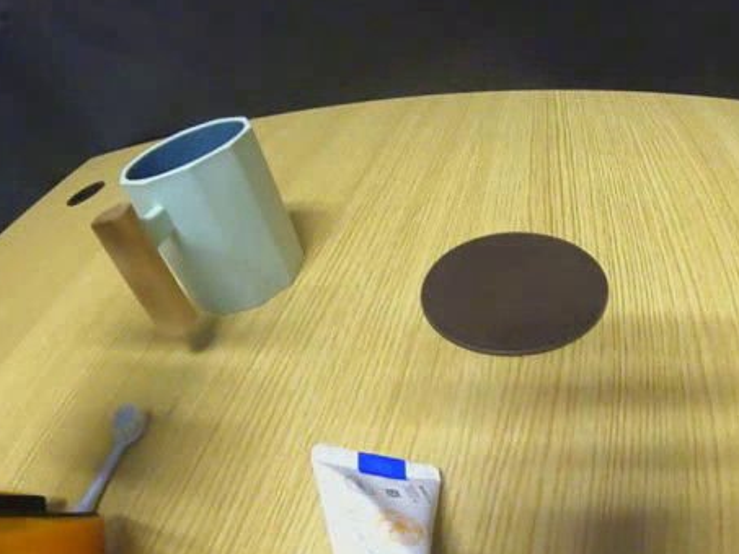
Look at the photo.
If a robot that mixes up left and right were told to grab the one on the right in this view, which of the white toothpaste tube or the cup would it grab? Answer in JSON. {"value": "the cup"}
Which way would a fan aimed from the cup at the white toothpaste tube push the air, right or left as seen by the camera? Answer in JSON. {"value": "right"}
If the camera moved only as far as the cup is away, would it still fall short of the white toothpaste tube? Answer in JSON. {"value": "no"}
Which way should the dark round coaster seen at (511, 290) slide to reach the farther side edge of the photo, left or right? Answer in JSON. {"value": "left"}
If the lens is focused on the cup, should I tell the photographer to turn the focus farther or nearer to sharpen the white toothpaste tube? Answer in JSON. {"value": "nearer"}
After mirroring the image top-to-bottom, which would appear higher, the cup or the white toothpaste tube? Answer in JSON. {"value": "the white toothpaste tube"}
